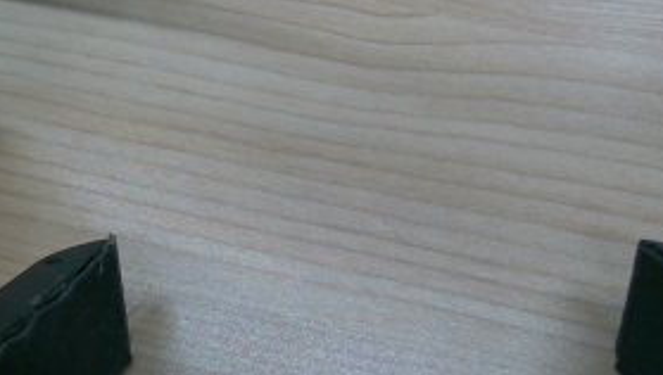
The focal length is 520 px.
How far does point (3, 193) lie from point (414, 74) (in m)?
0.098

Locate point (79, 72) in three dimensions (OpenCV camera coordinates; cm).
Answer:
(-6.3, -2.9, 13.0)

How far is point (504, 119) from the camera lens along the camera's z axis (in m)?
0.122

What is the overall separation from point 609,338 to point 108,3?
5.72 inches

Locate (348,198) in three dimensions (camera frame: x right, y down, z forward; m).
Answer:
(0.004, 0.002, 0.111)

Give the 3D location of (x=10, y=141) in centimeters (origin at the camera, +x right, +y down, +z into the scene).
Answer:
(-7.4, -1.1, 11.9)

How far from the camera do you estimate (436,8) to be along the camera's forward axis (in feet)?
0.463

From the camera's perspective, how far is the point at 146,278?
102 mm

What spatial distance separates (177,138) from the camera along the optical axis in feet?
0.391

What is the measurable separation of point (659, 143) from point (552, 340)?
5.6 centimetres

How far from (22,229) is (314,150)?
65 mm

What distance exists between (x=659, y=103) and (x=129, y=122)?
0.412 feet

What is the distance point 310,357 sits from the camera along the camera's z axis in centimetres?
9.4

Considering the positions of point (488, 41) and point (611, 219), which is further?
point (488, 41)

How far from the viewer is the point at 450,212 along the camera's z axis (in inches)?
4.30

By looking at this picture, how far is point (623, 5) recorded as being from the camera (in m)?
0.142

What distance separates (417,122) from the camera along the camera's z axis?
4.78 inches

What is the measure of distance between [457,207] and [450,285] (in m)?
0.018

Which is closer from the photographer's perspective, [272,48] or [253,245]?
[253,245]

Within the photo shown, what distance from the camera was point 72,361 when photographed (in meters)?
0.068
